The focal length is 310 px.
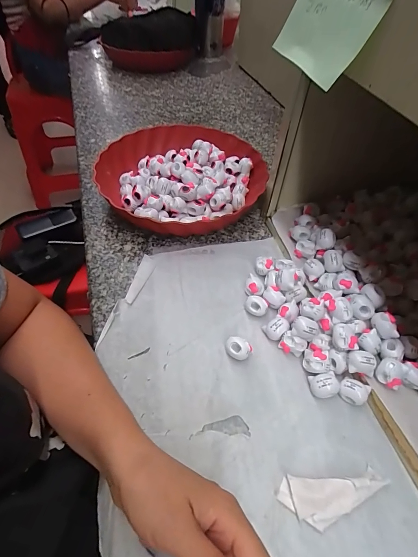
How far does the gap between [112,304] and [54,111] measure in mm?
1434

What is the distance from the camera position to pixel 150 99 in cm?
72.3

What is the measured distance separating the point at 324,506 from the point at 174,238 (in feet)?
1.06

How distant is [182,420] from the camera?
27.6cm

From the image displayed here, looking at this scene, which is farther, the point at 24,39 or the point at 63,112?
the point at 63,112

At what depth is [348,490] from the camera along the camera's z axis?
0.24 m

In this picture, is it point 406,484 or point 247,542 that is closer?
point 247,542

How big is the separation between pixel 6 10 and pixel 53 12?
256 mm

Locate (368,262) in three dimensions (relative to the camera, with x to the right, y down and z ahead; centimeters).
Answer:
(17.3, -1.8, 33.7)

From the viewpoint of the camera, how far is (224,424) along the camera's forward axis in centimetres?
27.6

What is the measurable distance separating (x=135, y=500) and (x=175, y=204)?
1.078 ft

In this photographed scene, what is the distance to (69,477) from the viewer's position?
239mm

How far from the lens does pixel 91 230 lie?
0.43 m

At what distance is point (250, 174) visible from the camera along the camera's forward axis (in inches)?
19.56

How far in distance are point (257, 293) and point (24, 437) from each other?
24.8 cm

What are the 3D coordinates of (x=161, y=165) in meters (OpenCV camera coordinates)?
(-0.071, -0.170, 0.468)

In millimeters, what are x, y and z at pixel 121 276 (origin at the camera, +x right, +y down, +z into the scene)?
(-108, -3, 384)

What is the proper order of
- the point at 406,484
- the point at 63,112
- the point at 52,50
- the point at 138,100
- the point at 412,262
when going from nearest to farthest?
the point at 406,484
the point at 412,262
the point at 138,100
the point at 52,50
the point at 63,112

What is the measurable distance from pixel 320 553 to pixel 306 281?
24.3 centimetres

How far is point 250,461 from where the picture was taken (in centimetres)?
25.9

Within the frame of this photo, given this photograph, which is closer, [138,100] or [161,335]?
[161,335]

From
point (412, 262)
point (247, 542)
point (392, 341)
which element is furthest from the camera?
point (412, 262)

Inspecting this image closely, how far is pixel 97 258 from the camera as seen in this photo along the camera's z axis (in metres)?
0.40
